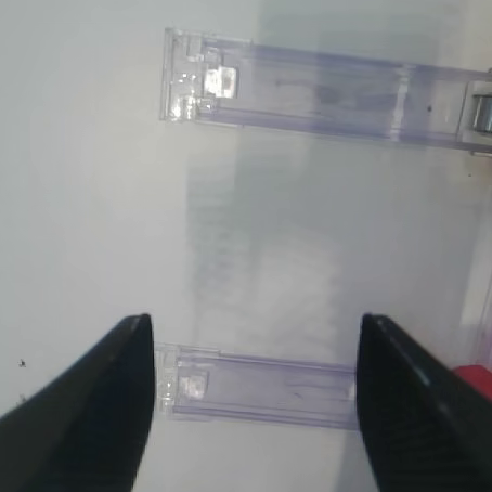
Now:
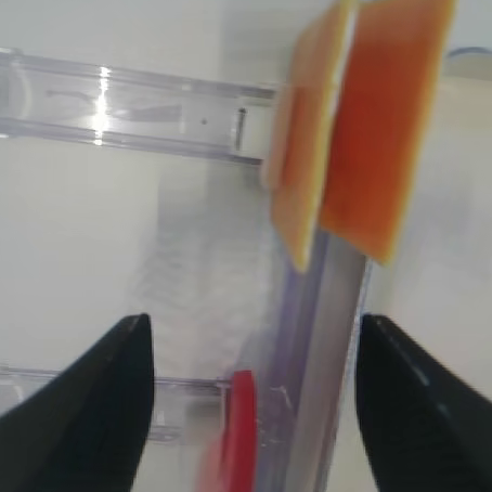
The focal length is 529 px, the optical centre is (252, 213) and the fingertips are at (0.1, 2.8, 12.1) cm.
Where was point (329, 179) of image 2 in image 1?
out of view
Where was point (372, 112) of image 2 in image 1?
out of view
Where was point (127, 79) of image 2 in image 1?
[354, 67]
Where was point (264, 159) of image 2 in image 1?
out of view
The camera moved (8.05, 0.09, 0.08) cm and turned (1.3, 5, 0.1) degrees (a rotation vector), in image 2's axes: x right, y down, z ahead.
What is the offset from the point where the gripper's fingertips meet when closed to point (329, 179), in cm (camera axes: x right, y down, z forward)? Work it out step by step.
Match in image 1: out of view, so can't triangulate
Estimated depth ≈ 20.5 cm
Right of the camera = (x − centre x) × depth ÷ focal length = (329 − 252) × 20.5 ÷ 529 = 3.0 cm
Down from the camera = (y − centre y) × depth ÷ focal length = (179 − 213) × 20.5 ÷ 529 = -1.3 cm
Offset = (right, down, depth) − fingertips = (3.0, -1.3, 20.5) − (0.1, 2.8, 12.1) = (2.9, -4.1, 8.4) cm
Between the fingers? no
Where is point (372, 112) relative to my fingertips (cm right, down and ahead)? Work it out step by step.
Match in image 1: out of view, so can't triangulate
Estimated depth ≈ 17.8 cm
Right of the camera = (x − centre x) × depth ÷ focal length = (372 − 252) × 17.8 ÷ 529 = 4.0 cm
Down from the camera = (y − centre y) × depth ÷ focal length = (112 − 213) × 17.8 ÷ 529 = -3.4 cm
Offset = (right, down, depth) − fingertips = (4.0, -3.4, 17.8) − (0.1, 2.8, 12.1) = (3.9, -6.2, 5.7) cm
Between the fingers? no
